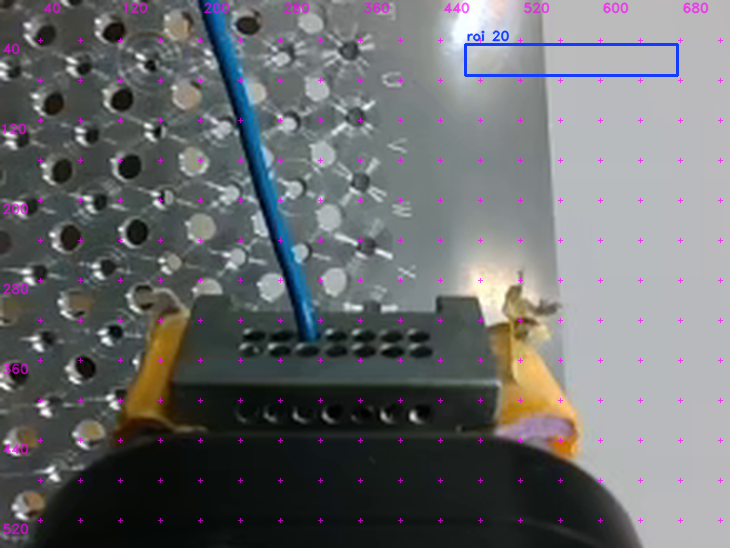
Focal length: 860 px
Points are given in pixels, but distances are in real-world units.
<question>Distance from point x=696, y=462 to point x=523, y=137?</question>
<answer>~130 mm</answer>
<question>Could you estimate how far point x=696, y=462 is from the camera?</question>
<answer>~305 mm</answer>
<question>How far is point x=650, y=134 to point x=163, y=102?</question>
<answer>~159 mm</answer>
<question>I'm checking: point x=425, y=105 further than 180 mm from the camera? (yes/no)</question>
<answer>yes</answer>
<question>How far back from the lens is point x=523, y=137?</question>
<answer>~279 mm</answer>
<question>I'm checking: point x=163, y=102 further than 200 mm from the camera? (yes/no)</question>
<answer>yes</answer>
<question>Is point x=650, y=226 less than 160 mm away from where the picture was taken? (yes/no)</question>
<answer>no</answer>
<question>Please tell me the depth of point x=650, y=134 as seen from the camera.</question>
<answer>~293 mm</answer>
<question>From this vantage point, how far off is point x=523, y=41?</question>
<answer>~277 mm</answer>
